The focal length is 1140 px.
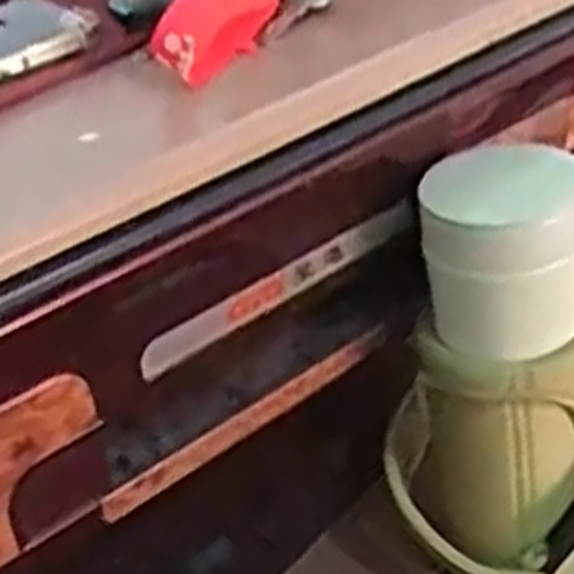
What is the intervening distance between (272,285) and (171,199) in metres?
0.064

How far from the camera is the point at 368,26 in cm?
52.7

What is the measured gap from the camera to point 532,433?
0.507 meters

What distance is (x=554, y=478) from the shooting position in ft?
1.682

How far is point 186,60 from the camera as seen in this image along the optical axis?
17.70 inches

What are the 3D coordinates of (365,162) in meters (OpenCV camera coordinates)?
(0.032, -0.050, 0.470)

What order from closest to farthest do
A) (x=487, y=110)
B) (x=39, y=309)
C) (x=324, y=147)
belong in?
1. (x=39, y=309)
2. (x=324, y=147)
3. (x=487, y=110)

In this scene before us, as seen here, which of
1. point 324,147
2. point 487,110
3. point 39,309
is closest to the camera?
point 39,309

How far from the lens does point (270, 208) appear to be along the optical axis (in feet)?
1.471

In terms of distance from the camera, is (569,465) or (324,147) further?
(569,465)

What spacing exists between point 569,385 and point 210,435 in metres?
0.155

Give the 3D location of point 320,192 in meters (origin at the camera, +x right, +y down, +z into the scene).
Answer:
(0.013, -0.037, 0.462)

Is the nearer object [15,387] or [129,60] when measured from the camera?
[15,387]

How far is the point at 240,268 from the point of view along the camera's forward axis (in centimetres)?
44.9

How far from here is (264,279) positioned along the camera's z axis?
45.7cm

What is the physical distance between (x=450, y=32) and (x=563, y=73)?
7.0 centimetres

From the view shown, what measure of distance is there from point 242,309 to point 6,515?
0.122 m

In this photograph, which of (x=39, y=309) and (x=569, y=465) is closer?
(x=39, y=309)

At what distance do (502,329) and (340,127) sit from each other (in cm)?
10.5

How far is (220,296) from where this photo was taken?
447 mm

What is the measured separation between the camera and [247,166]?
0.435 m

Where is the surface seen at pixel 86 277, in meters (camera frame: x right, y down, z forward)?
(-0.070, -0.003, 0.398)

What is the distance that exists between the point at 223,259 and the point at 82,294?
0.220 feet
